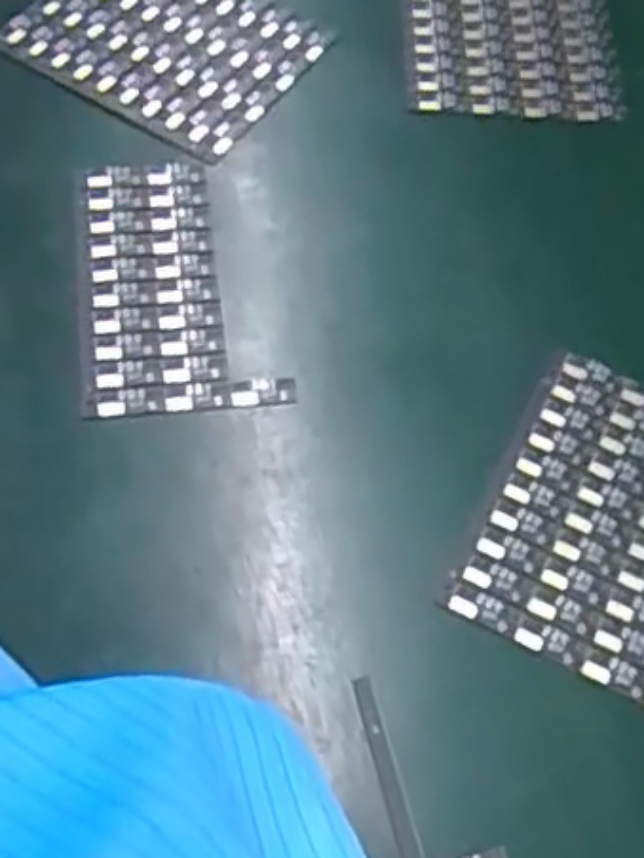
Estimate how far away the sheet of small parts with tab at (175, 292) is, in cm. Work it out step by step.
Endpoints: (185, 162), (185, 413)
Physical size ~ 8.0 cm
Apparent size = 413 - 162 = 251 px
Focal length ~ 1140 px
Distance from the camera = focal length * physical size / apparent size = 1140 * 8.0 / 251 = 36.3 cm
